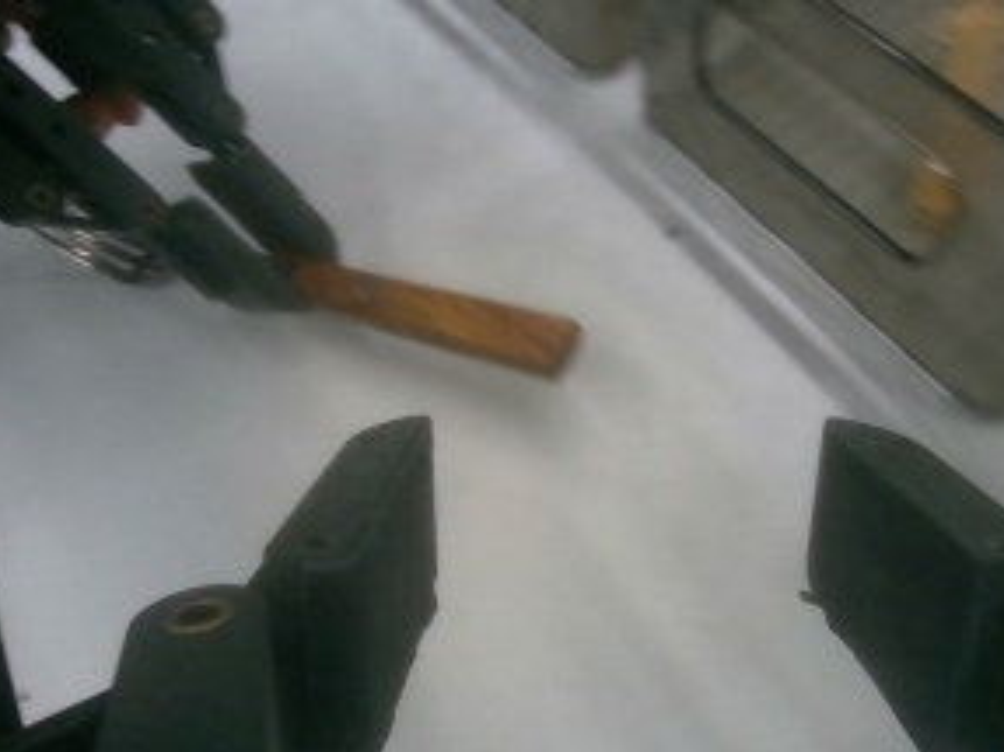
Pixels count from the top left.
Query: Hey, how wide's the knife handle at (512, 337)? (Unit: mm) Leave out the unit.
Result: 15
Query: How far does the knife handle at (512, 337) lie from the point of view of this shot? (Unit: mm) Leave out the unit.
Result: 191
